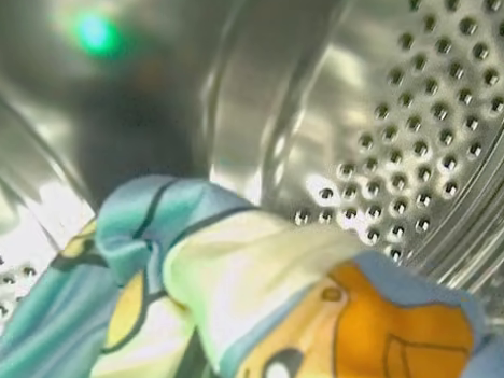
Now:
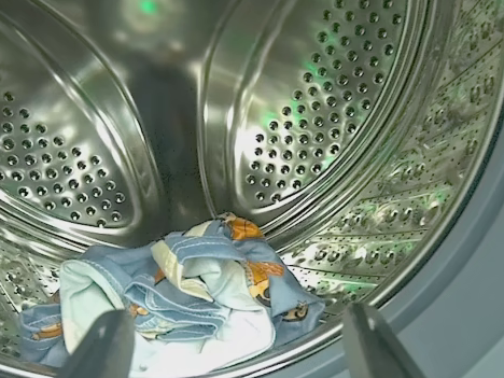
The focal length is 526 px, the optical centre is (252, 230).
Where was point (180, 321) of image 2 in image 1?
out of view
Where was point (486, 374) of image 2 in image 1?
out of view
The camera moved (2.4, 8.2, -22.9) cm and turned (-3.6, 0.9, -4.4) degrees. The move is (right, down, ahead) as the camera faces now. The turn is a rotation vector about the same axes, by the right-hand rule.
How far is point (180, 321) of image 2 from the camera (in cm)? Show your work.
Match in image 1: out of view, so can't triangulate
Depth by eye ≈ 29.7 cm
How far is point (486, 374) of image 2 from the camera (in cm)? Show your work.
Match in image 1: out of view, so can't triangulate
Depth by eye ≈ 18.7 cm
